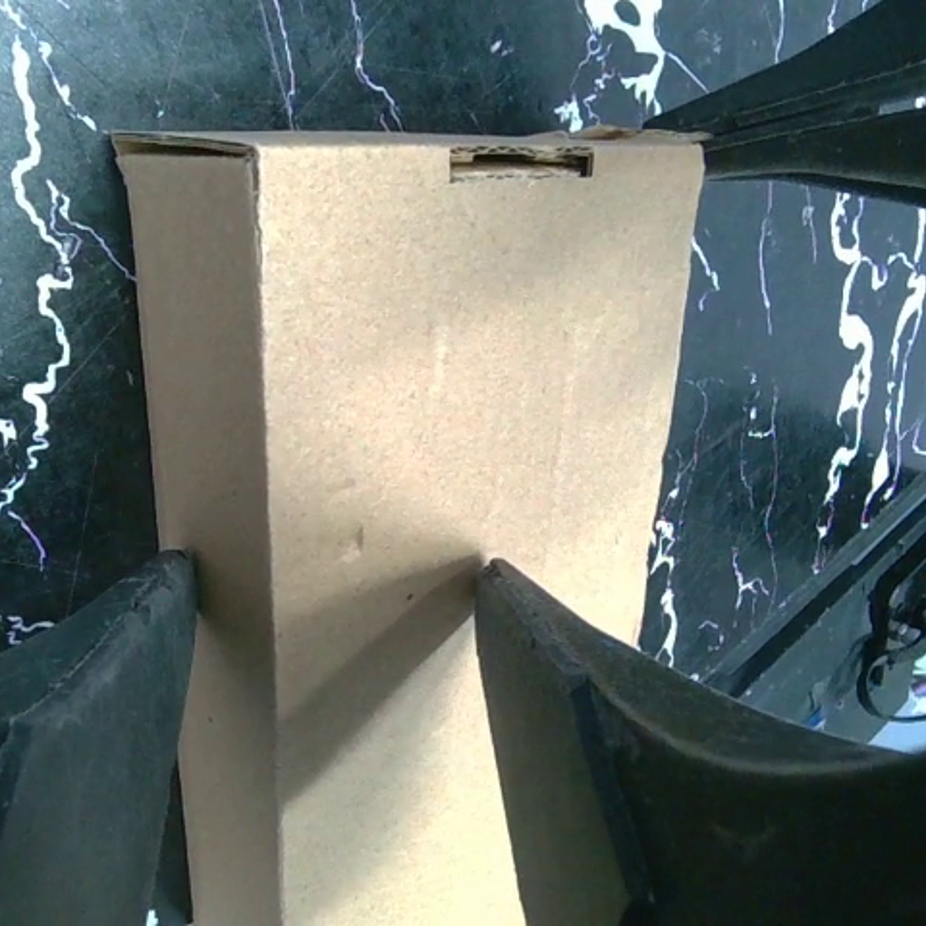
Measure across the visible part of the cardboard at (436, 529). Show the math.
Physical size ≈ 9.7 cm
Endpoints: (159, 529), (649, 529)
Size in the image = 649 − 159 = 490 px
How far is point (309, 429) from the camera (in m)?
0.116
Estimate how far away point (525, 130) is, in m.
0.189
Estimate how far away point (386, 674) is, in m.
0.140
